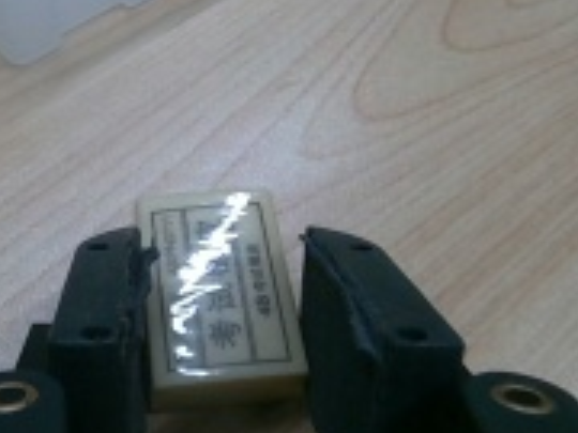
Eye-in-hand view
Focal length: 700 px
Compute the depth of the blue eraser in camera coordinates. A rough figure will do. No blue eraser in view, so I can't say.
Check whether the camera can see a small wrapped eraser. yes
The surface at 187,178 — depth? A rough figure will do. 0.13 m, roughly.
